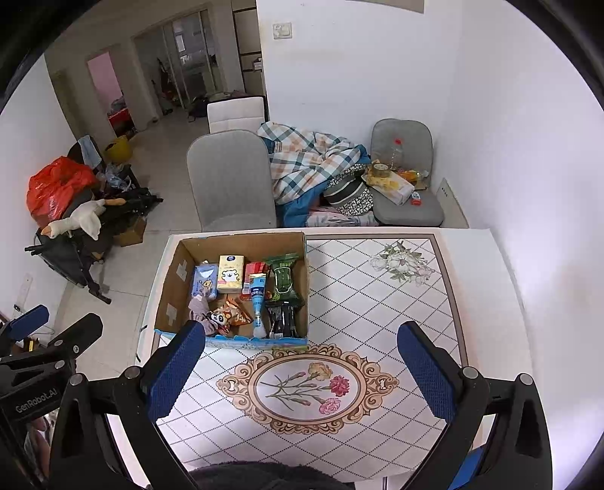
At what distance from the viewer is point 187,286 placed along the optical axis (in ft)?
1.863

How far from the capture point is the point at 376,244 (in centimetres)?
63.4

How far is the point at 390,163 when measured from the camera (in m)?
1.152

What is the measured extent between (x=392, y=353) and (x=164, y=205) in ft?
6.932

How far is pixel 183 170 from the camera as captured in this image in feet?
7.017

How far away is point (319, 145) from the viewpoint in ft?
3.785

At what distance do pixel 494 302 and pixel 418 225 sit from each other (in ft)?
2.144

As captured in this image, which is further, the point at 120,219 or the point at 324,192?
the point at 120,219

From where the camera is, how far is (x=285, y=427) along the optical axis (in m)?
0.390

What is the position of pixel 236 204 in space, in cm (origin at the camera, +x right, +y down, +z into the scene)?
(-29.3, -23.9, 104.5)

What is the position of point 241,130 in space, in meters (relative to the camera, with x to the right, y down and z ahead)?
(-0.227, -0.498, 0.809)

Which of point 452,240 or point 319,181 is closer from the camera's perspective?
point 452,240

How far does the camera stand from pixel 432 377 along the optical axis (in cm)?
7.4

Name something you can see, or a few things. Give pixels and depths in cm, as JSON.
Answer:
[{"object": "yellow tissue pack", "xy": [230, 278], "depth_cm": 54.1}, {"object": "table", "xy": [377, 301], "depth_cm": 54.1}, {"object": "flower medallion", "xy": [305, 388], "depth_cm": 43.8}, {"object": "green wipes pack", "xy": [285, 279], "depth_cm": 52.2}, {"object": "open cardboard box", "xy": [170, 286], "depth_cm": 49.2}]

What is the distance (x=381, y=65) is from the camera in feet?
2.580

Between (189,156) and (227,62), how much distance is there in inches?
125.11

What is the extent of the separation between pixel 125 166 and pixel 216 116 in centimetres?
118.9

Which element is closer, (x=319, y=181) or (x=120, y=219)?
(x=319, y=181)
